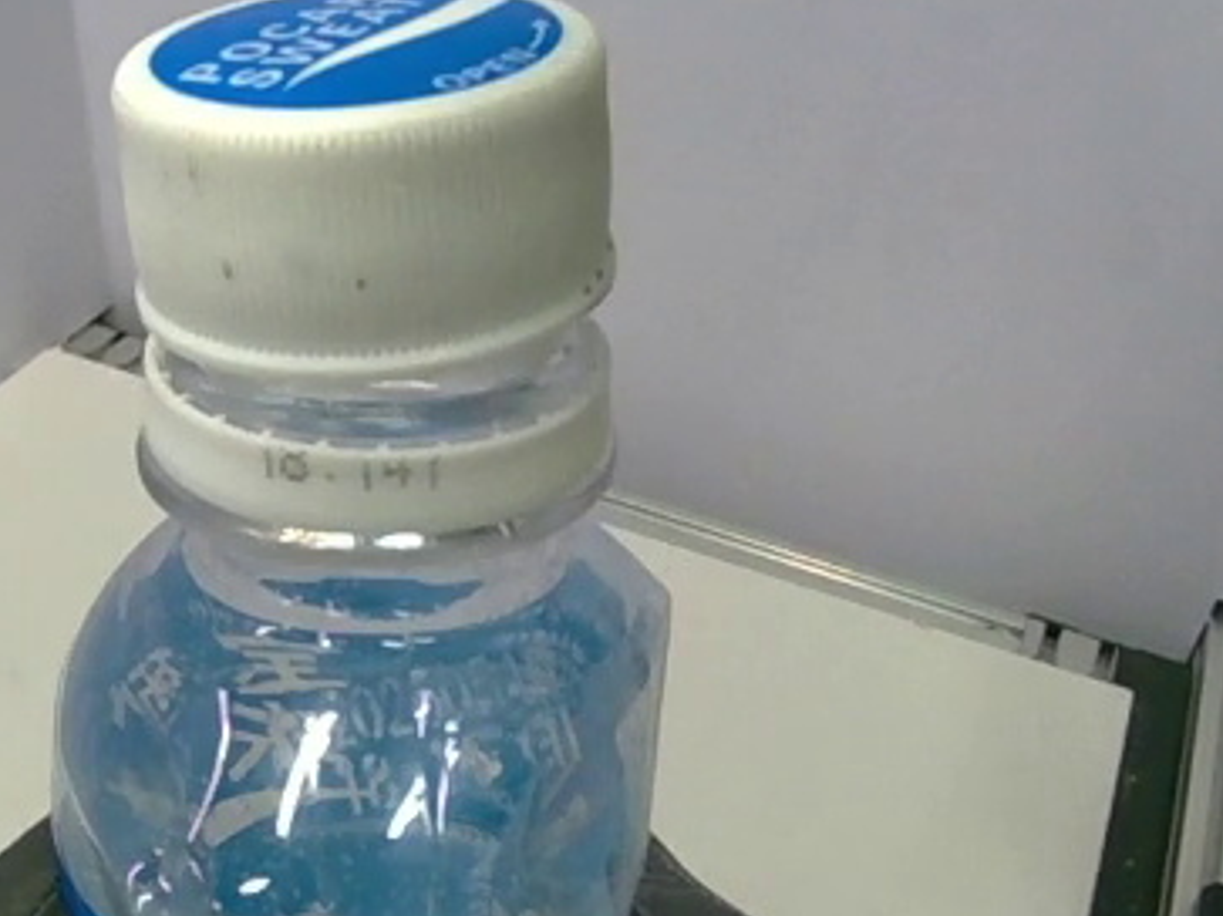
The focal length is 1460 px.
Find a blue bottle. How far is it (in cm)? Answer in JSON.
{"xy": [358, 702], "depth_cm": 9.1}
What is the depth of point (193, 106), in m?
0.077
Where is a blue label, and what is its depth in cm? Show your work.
Pixel: (348, 45)
Opposite edges: (152, 54), (560, 38)
Size in the image = sqrt((560 - 152)**2 + (54 - 38)**2) = 408 px
Real size ~ 2.3 cm
Depth = focal length * real size / size in the image = 1460 * 2.3 / 408 = 8.2 cm
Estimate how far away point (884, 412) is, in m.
0.818
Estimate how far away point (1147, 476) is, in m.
0.772
